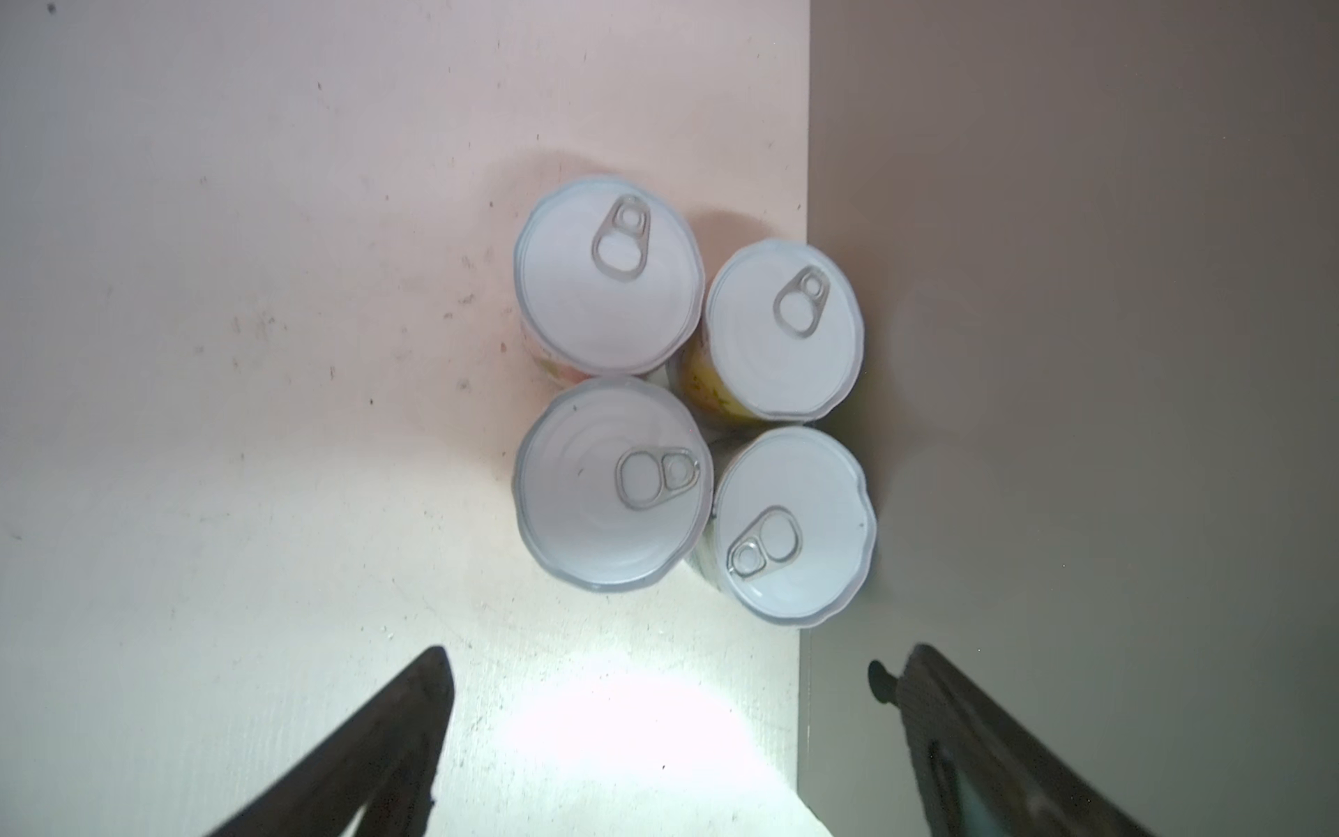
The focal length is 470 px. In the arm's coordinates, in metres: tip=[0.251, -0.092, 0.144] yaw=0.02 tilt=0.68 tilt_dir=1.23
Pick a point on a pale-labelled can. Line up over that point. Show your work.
Pale-labelled can: at (783, 550)
Going straight down, the gripper lands at: (610, 601)
Error right in the picture ≈ 0.070 m
Error up in the picture ≈ 0.014 m
Picture right, in the arm's axes = (cos(yaw), sin(yaw)) = (cos(0.02), sin(0.02)) = (1.000, 0.020)
Picture up, in the arm's axes = (-sin(yaw), cos(yaw)) = (-0.020, 1.000)
Move = error right · picture right + error up · picture up = 0.070 · (1.000, 0.020) + 0.014 · (-0.020, 1.000) = (0.070, 0.015) m
Target = tip + move = (0.251, -0.092) + (0.070, 0.015) = (0.321, -0.077) m
Distance to move = √(0.070² + 0.015²) = 0.072 m
Lined up to begin with (within 0.02 m)? 0.072 ≥ 0.02, so no
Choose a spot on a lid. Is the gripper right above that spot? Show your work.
Lid: at (611, 483)
Going straight down, the gripper lands at: (610, 601)
Error right in the picture ≈ 0.000 m
Error up in the picture ≈ 0.038 m
Picture right, in the arm's axes = (cos(yaw), sin(yaw)) = (cos(0.02), sin(0.02)) = (1.000, 0.020)
Picture up, in the arm's axes = (-sin(yaw), cos(yaw)) = (-0.020, 1.000)
Move = error right · picture right + error up · picture up = 0.000 · (1.000, 0.020) + 0.038 · (-0.020, 1.000) = (-0.001, 0.038) m
Target = tip + move = (0.251, -0.092) + (-0.001, 0.038) = (0.250, -0.054) m
Distance to move = √((-0.001)² + 0.038²) = 0.038 m
Lined up (within 0.02 m)? 0.038 ≥ 0.02, so no
